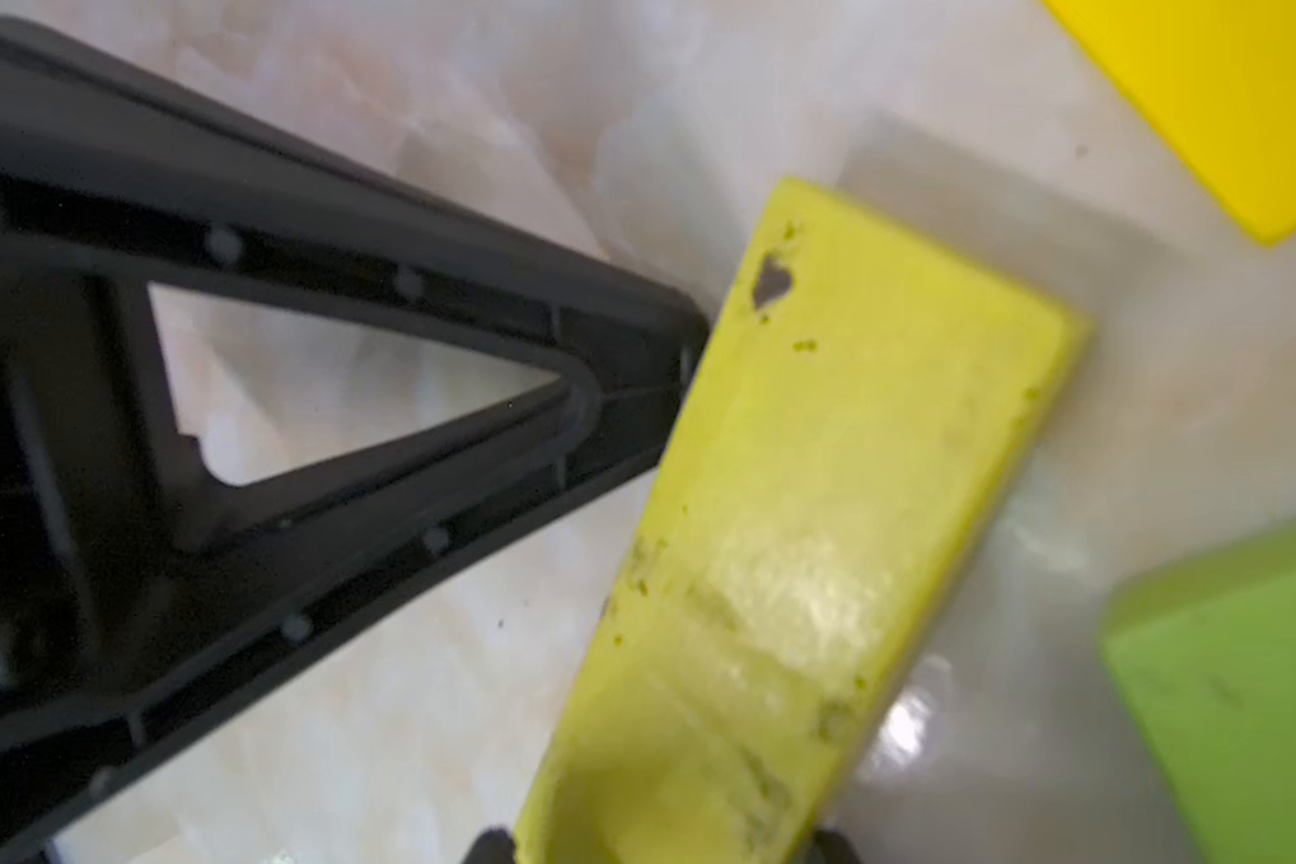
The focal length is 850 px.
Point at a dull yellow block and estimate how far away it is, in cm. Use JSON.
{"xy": [815, 533], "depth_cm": 7.6}
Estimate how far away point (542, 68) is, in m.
0.11
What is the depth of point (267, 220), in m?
0.07
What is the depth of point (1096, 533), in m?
0.08
